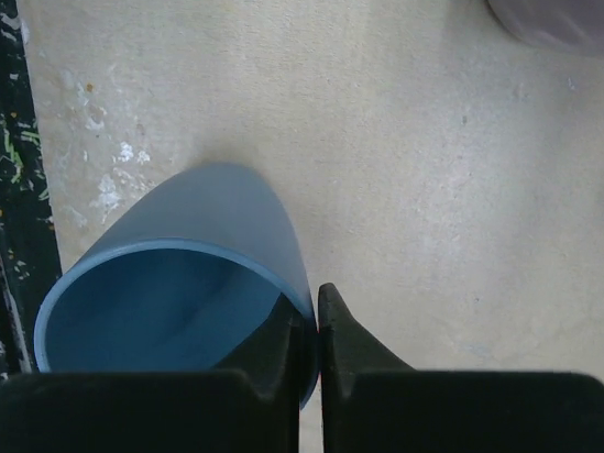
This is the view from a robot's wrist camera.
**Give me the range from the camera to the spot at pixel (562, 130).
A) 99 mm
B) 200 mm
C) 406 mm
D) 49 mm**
B) 200 mm

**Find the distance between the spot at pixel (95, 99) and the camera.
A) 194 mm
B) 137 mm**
A) 194 mm

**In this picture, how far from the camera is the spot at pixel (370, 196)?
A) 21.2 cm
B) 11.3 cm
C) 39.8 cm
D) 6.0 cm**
A) 21.2 cm

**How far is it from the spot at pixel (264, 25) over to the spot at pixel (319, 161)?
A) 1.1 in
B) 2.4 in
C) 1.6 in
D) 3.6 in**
B) 2.4 in

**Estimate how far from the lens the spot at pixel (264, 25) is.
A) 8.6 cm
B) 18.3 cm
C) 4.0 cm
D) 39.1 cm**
B) 18.3 cm

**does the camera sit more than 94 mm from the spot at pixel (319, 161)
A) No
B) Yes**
B) Yes

